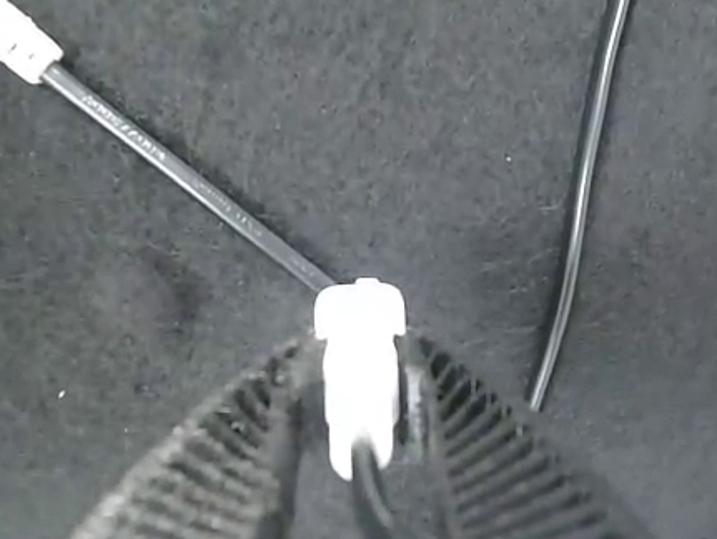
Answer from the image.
Operator: depth from camera for the point at (672, 210)
[1] 32.1 centimeters
[2] 16.3 centimeters
Robot: 2
Operator: does the camera sit more than 5.8 centimeters from the point at (376, 333)
[1] No
[2] Yes
Robot: 2
Operator: If I drew a straight line from the point at (242, 34) to the point at (300, 281), how long would it be?
[1] 8.1 centimeters
[2] 5.4 centimeters
Robot: 2
Operator: is the camera less than 9 centimeters away from the point at (564, 263)
[1] No
[2] Yes
Robot: 1
Operator: Which object has the greater depth, the point at (300, 281) or the point at (408, 336)?
[1] the point at (300, 281)
[2] the point at (408, 336)
Robot: 1
Operator: Depth estimate for the point at (155, 178), please.
[1] 16.5 centimeters
[2] 9.0 centimeters
Robot: 1
